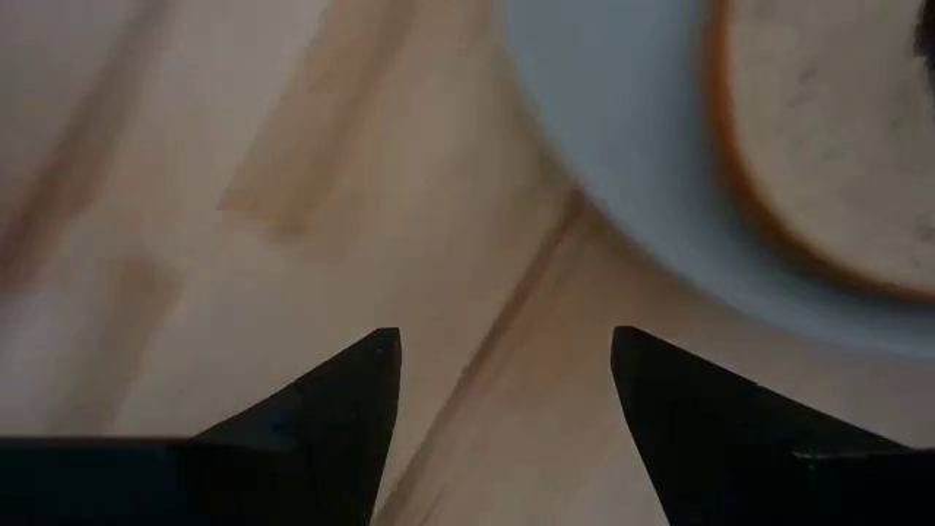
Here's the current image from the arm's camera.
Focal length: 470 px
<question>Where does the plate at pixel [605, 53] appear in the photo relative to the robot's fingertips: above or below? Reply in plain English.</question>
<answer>In the photo, the plate at pixel [605, 53] is above the robot's fingertips.</answer>
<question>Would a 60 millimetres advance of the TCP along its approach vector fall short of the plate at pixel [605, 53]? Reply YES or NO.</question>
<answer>NO</answer>
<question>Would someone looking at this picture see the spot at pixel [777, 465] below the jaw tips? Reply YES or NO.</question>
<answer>YES.</answer>
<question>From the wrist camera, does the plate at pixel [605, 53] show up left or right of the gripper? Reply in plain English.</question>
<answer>To line up with the plate at pixel [605, 53], the gripper must shift right.</answer>
